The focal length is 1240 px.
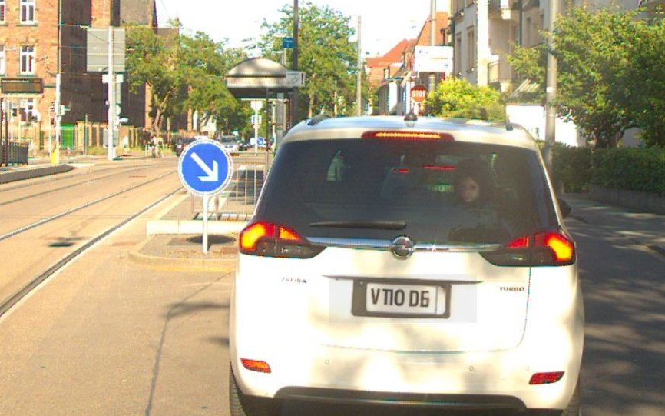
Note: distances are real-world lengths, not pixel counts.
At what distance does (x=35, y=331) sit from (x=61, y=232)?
1019 centimetres

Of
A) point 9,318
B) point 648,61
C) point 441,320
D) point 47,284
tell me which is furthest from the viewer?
point 648,61

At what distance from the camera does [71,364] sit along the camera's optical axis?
28.0 ft

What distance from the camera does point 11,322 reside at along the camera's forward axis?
10456 mm

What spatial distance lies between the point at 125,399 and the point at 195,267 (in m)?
7.35

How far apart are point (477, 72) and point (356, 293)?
62.3 m

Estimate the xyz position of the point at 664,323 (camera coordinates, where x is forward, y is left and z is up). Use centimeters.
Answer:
(1102, -295, -97)

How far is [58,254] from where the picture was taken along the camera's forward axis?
16.4 meters

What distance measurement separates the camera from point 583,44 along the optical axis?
30132 mm

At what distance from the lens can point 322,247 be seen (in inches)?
234

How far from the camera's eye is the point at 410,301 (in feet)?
19.2

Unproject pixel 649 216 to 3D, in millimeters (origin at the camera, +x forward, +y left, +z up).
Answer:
(24658, -6312, -157)

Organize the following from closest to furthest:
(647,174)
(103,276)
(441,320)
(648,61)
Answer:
1. (441,320)
2. (103,276)
3. (647,174)
4. (648,61)

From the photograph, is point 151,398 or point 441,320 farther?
point 151,398

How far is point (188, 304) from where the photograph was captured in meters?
11.5

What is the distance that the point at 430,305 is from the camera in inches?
233

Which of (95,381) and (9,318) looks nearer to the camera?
(95,381)

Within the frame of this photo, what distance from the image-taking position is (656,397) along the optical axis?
7.78 metres

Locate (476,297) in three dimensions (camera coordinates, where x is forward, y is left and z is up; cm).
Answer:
(581, -67, -40)

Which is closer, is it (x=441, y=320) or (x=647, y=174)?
(x=441, y=320)

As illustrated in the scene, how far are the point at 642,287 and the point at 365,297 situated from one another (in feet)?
27.9

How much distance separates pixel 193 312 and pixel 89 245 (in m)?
7.21

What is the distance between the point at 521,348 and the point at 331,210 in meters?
1.08
